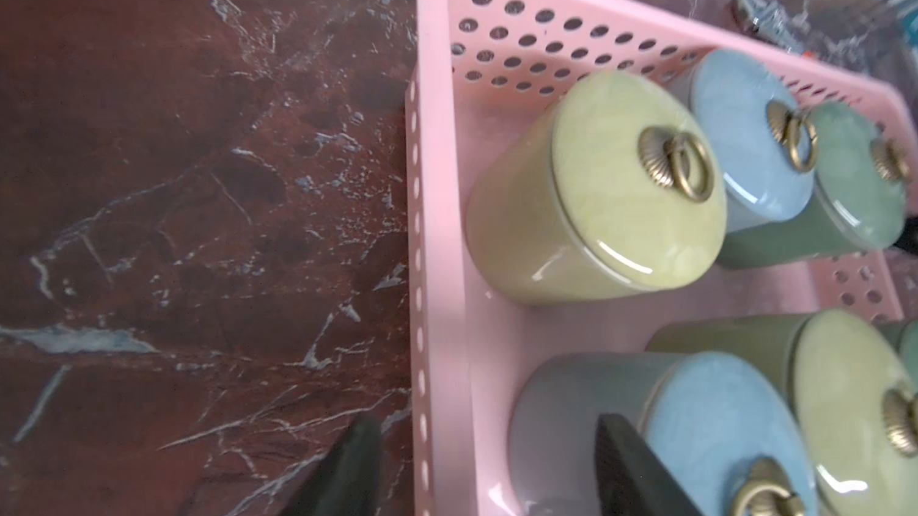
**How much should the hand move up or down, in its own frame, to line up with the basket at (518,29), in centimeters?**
up by 6.9 cm

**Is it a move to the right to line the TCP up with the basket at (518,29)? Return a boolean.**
true

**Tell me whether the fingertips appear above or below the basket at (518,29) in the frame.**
below

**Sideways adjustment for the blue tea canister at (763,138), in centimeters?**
right by 11.8 cm

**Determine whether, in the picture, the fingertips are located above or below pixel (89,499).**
above

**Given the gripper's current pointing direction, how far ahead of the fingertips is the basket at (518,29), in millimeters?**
132 mm

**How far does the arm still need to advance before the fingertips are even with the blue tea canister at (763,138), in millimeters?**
105 mm

